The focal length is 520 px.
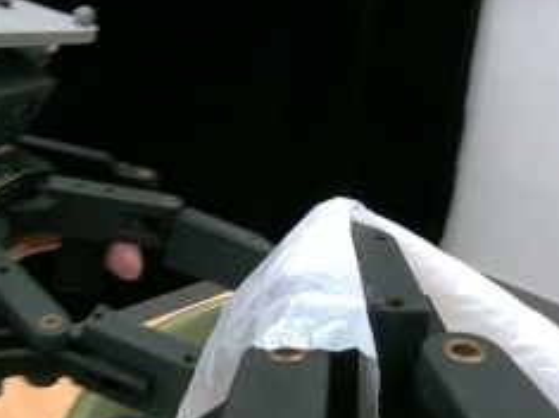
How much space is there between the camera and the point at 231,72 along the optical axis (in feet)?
4.804

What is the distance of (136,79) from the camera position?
4.206 feet

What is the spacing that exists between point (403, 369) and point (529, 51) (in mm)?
1889

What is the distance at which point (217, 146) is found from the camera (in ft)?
5.013

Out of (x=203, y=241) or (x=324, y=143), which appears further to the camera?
(x=324, y=143)

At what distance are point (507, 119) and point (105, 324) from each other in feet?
6.202

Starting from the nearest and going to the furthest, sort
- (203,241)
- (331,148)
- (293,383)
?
(293,383)
(203,241)
(331,148)

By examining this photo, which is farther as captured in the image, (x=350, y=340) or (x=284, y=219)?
(x=284, y=219)

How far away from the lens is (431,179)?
157.3 centimetres

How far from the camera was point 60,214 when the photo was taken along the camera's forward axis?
0.192 meters

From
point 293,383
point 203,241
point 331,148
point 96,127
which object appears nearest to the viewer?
point 293,383

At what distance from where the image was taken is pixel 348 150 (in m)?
1.635

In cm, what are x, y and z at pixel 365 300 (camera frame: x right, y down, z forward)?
(1.4, 1.4, 8.0)

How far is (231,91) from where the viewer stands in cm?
148.9

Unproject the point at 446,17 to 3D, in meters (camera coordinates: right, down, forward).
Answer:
(0.462, -0.529, 1.441)

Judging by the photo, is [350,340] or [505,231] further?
[505,231]

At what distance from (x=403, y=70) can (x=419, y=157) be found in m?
0.265

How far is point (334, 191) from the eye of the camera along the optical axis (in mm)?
1700

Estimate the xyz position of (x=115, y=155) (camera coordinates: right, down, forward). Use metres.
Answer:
(-0.411, -0.133, 1.324)

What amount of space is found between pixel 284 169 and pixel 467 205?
742mm

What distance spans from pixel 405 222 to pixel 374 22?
61.2 centimetres

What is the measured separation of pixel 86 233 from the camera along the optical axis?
19.6 cm

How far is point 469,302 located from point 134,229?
0.458 feet
